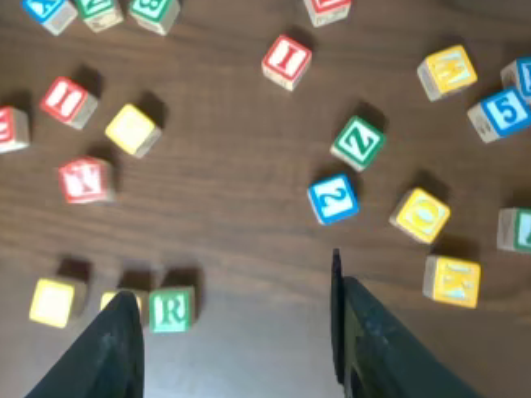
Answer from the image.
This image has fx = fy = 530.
Question: Is the red-lettered cube at x=286, y=60 skinnier than 20 millimeters?
Options: Yes | No
Answer: No

Question: In comparison with the yellow cube at x=448, y=283, is the red-lettered cube at x=286, y=60 positioned left or right in the photo?
Options: right | left
Answer: left

Question: For reaching the yellow cube at x=448, y=283, does the red-lettered cube at x=286, y=60 go up or down in the picture?
Options: down | up
Answer: down

